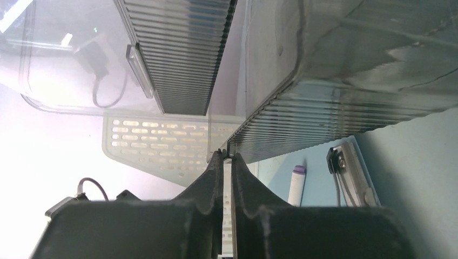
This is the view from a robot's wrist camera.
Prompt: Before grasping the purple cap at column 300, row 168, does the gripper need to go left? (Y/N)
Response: N

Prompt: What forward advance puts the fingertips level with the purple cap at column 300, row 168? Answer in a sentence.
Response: The fingertips would draw level with the purple cap at column 300, row 168 after a forward move of 41 millimeters.

